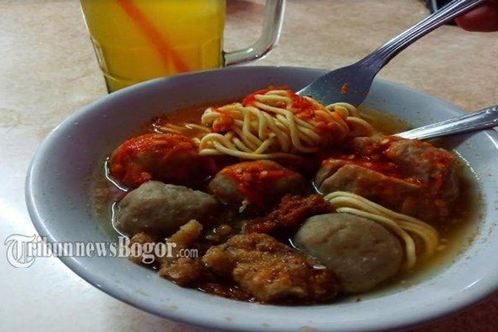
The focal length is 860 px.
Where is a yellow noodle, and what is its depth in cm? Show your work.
Pixel: (279, 128)
Edges: (199, 137), (368, 123)
Span in pixels = √((368 − 199)² + (137 − 123)²) = 170 px
Real span ≈ 7.5 cm
Distance = focal length × real span / span in pixels = 860 × 7.5 / 170 = 37.9 cm
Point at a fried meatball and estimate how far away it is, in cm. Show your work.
Pixel: (270, 270)
Edges: (208, 250), (336, 290)
Span in pixels = √((336 − 208)² + (290 − 250)²) = 134 px
Real span ≈ 4.8 cm
Distance = focal length × real span / span in pixels = 860 × 4.8 / 134 = 30.8 cm
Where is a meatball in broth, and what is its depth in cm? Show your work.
Pixel: (351, 249)
Edges: (301, 228), (398, 269)
Span in pixels = √((398 − 301)² + (269 − 228)²) = 105 px
Real span ≈ 3.8 cm
Distance = focal length × real span / span in pixels = 860 × 3.8 / 105 = 31.1 cm
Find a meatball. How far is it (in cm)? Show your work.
Pixel: (395, 176)
Edges: (322, 163), (457, 186)
Span in pixels = √((457 − 322)² + (186 − 163)²) = 137 px
Real span ≈ 5.6 cm
Distance = focal length × real span / span in pixels = 860 × 5.6 / 137 = 35.2 cm
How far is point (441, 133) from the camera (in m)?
0.37
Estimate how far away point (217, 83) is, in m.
0.41
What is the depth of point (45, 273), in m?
0.34
